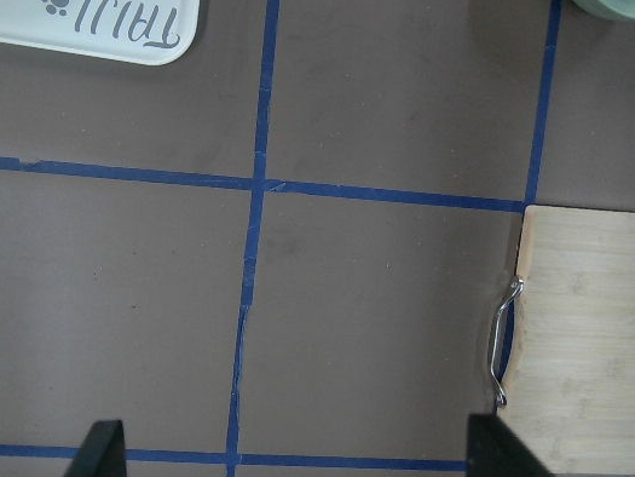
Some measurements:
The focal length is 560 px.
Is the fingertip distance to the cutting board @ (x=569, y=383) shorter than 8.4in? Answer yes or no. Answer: No.
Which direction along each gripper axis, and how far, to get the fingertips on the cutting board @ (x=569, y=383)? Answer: 10.6in to the right; 4.6in down; 12.9in forward.
